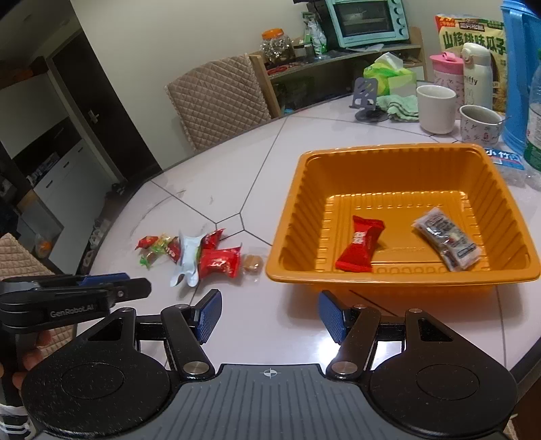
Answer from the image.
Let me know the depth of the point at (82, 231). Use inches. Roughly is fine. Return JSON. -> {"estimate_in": 80}
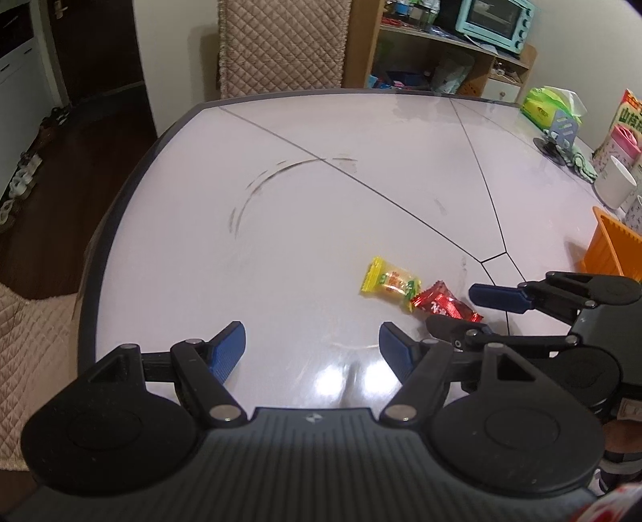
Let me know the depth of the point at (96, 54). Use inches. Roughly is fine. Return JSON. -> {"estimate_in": 61}
